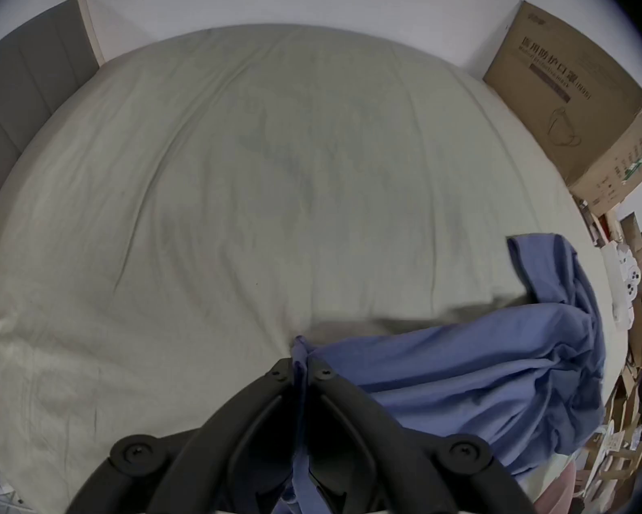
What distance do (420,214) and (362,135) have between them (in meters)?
0.111

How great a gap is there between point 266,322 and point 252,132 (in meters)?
0.189

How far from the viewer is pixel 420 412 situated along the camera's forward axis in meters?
0.142

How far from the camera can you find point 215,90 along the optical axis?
24.1cm

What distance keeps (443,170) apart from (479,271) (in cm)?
12.4

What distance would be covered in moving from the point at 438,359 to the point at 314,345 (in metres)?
0.100

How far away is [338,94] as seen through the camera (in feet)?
0.879

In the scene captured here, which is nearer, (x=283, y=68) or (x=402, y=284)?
(x=402, y=284)

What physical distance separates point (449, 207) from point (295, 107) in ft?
0.677

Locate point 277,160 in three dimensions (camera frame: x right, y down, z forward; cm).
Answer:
(-3.8, -8.9, 19.8)

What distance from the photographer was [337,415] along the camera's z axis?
2.57 inches

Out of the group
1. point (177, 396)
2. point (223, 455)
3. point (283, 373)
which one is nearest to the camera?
point (223, 455)

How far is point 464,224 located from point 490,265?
50 mm

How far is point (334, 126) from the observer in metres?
0.232

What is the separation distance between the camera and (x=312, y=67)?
303mm

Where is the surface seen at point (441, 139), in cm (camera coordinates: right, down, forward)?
(16.9, -16.3, 26.8)

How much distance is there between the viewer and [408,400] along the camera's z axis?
14.4 cm

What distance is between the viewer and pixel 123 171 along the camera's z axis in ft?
0.554

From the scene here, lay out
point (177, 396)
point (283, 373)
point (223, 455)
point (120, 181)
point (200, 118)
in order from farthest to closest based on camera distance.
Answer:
point (200, 118)
point (120, 181)
point (177, 396)
point (283, 373)
point (223, 455)

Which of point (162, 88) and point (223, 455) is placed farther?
point (162, 88)

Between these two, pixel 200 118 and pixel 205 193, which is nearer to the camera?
pixel 205 193

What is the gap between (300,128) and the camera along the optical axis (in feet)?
0.728

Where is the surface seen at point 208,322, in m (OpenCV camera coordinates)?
(-0.073, 0.043, 0.134)
